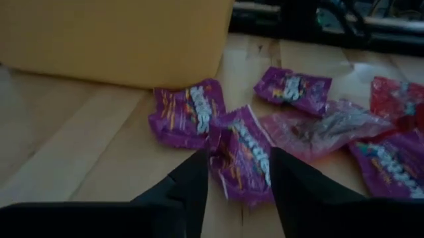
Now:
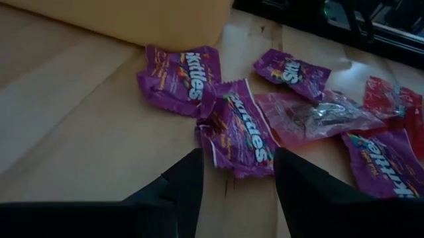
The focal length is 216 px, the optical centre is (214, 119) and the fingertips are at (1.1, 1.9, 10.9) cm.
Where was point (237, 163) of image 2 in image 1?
[248, 190]
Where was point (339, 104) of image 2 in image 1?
[344, 112]
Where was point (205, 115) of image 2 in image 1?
[214, 147]
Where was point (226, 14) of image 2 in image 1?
[222, 41]
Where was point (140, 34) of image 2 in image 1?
[146, 78]
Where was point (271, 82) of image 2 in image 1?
[273, 103]
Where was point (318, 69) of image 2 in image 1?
[319, 80]
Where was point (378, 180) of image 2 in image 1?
[393, 188]
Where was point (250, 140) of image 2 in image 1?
[259, 165]
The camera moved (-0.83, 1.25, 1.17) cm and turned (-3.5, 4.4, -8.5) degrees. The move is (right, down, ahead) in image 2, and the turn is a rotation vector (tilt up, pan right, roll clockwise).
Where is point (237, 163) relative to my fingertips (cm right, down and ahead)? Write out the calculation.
Same point in image 1: (248, 190)
Lens distortion: small
Without the rotation = (248, 190) rotated by (3.5, -4.4, 8.5) degrees = (221, 178)
Disparity in x = 221 - 237 = -16 px
Pixels from centre = 221 - 214 = 7 px
Depth = (focal length · move right - pixels from centre · move ahead) / disparity = (216 · (-0.83) - 7 · 1.17) / (-16) = (-179.28 - 8.19) / (-16) = -187.47 / (-16) = 11.7 cm
Right of the camera = (x - centre x) · depth / focal length = (237 - 214) · 11.7 / 216 = 1.2 cm
Down from the camera = (y - centre y) · depth / focal length = (163 - 119) · 11.7 / 216 = 2.4 cm
From the fingertips = (right, down, depth) - fingertips = (1.2, 2.4, 11.7) - (1.1, 1.9, 10.9) = (0.1, 0.5, 0.8) cm
Would the fingertips close on that exact spot? maybe
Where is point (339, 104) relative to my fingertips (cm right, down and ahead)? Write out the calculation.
Same point in image 1: (344, 112)
Lens distortion: small
Without the rotation = (344, 112) rotated by (3.5, -4.4, 8.5) degrees = (323, 117)
Disparity in x = 323 - 339 = -16 px
Pixels from centre = 323 - 214 = 109 px
Depth = (focal length · move right - pixels from centre · move ahead) / disparity = (216 · (-0.83) - 109 · 1.17) / (-16) = (-179.28 - 127.53) / (-16) = -306.81 / (-16) = 19.2 cm
Right of the camera ≈ 11.3 cm
Down from the camera ≈ -1.3 cm
From the fingertips = (right, down, depth) - fingertips = (11.3, -1.3, 19.2) - (1.1, 1.9, 10.9) = (10.2, -3.2, 8.3) cm
Would the fingertips close on that exact spot? no
